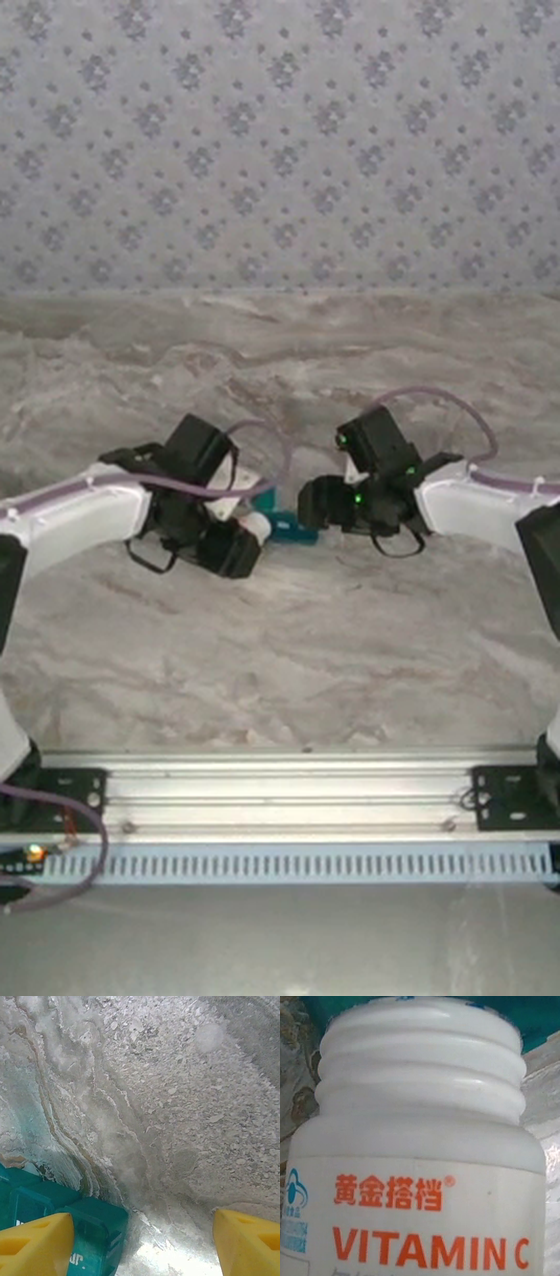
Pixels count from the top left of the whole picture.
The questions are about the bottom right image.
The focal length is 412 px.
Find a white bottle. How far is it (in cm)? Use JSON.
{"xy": [413, 1213], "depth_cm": 5.6}
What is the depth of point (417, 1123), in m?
0.059
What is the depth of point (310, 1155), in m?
0.063
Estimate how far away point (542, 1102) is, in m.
0.126
